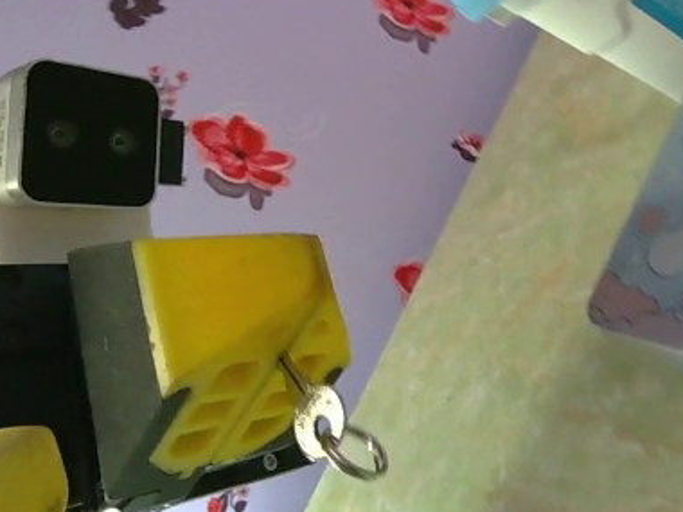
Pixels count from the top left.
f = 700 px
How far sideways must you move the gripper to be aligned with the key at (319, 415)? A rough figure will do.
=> left by 2 centimetres
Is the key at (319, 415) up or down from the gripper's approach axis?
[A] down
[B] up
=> [A] down
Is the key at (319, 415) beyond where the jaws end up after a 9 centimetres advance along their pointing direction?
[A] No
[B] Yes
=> [A] No
